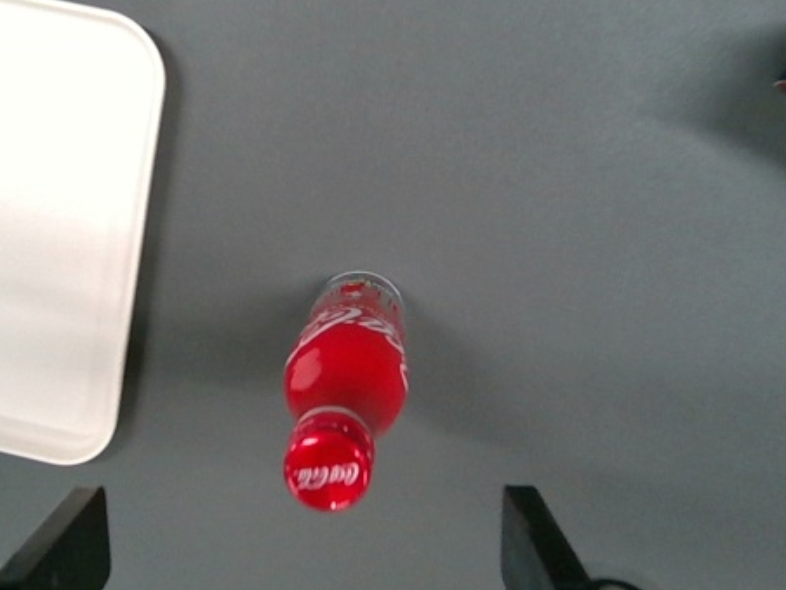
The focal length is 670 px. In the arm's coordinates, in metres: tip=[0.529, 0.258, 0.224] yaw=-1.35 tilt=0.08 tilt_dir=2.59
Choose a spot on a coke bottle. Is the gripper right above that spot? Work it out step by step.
Coke bottle: pixel (345, 364)
Where the gripper would land: (331, 354)
Error right in the image ≈ 0.006 m
Error up in the image ≈ -0.002 m
Image right, in the arm's axes = (cos(yaw), sin(yaw)) = (cos(-1.35), sin(-1.35)) = (0.219, -0.976)
Image up, in the arm's axes = (-sin(yaw), cos(yaw)) = (0.976, 0.219)
Move = error right · image right + error up · image up = 0.006 · (0.219, -0.976) + (-0.002) · (0.976, 0.219) = (-0.001, -0.006) m
New position = tip + move = (0.529, 0.258) + (-0.001, -0.006) = (0.528, 0.252) m
Length of the move = √((-0.001)² + (-0.006)²) = 0.006 m
Lined up (within 0.02 m)? 0.006 < 0.02, so yes
